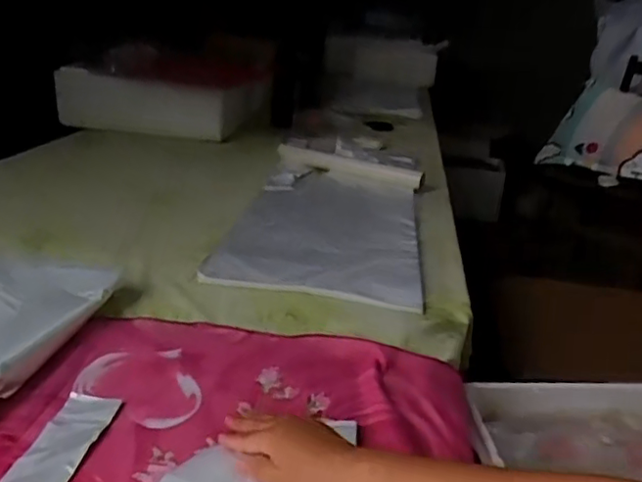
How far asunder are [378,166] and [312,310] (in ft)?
2.02

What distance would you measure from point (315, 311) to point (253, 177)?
0.51m

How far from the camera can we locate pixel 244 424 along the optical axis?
54.2 cm

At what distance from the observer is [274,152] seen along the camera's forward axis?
124.7cm

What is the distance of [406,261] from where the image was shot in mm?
915

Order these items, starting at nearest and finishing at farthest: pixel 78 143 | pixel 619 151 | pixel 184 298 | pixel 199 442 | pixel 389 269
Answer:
pixel 199 442, pixel 184 298, pixel 389 269, pixel 78 143, pixel 619 151

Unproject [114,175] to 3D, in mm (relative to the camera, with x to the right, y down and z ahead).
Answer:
(-361, -114, 1056)

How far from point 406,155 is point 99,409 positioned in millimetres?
1045

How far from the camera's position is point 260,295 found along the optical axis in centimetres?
76.6

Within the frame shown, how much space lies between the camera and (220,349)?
25.98 inches

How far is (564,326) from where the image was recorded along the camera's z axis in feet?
4.31

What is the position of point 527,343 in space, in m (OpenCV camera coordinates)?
(0.458, 0.227, 1.338)

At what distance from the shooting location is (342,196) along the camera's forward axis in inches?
45.01

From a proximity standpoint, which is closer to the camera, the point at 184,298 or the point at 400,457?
the point at 400,457

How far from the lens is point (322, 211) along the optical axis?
103.9 cm

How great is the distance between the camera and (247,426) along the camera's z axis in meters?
0.54

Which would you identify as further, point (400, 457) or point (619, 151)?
point (619, 151)

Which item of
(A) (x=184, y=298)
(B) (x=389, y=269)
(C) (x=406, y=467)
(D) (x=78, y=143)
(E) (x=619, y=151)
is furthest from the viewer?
(E) (x=619, y=151)

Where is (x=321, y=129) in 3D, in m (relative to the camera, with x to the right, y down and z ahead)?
(0.001, -0.287, 1.555)

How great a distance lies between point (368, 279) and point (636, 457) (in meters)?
0.40

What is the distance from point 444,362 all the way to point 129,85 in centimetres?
103.5

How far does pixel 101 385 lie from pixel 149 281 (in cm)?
20.1

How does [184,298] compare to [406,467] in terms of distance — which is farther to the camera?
[184,298]
